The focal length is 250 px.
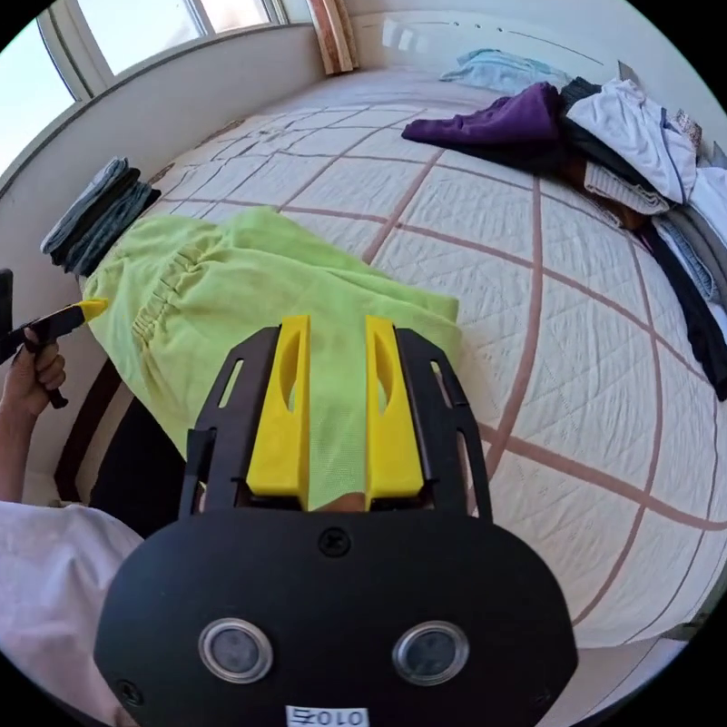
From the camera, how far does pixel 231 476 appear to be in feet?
0.195

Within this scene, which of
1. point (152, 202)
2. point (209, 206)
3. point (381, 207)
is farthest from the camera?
point (152, 202)

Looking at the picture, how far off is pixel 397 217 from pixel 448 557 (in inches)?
13.07

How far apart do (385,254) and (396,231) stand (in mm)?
42

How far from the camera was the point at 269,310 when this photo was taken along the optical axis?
21.3cm

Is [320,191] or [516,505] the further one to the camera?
[320,191]

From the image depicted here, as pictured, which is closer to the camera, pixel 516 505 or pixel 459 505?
pixel 459 505

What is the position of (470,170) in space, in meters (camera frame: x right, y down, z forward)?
(0.187, -0.317, 0.327)

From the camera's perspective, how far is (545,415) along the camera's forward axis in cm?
17.7

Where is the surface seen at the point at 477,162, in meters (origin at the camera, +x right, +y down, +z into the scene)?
(0.213, -0.350, 0.339)

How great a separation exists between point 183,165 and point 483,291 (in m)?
1.069

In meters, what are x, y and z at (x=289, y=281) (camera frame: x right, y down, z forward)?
(-0.067, -0.075, 0.217)

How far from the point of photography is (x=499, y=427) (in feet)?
0.593

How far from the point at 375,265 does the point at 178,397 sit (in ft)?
0.794

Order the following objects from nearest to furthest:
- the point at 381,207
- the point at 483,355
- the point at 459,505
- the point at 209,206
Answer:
the point at 459,505, the point at 483,355, the point at 381,207, the point at 209,206

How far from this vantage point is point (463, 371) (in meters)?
0.202

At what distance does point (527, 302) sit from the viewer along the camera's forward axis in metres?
0.219

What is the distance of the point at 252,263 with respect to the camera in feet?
0.736

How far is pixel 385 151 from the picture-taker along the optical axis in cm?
38.2

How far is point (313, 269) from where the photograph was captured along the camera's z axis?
0.719ft

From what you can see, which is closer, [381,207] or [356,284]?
[356,284]

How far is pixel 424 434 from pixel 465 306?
0.604 feet

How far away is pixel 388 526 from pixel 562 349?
236 mm
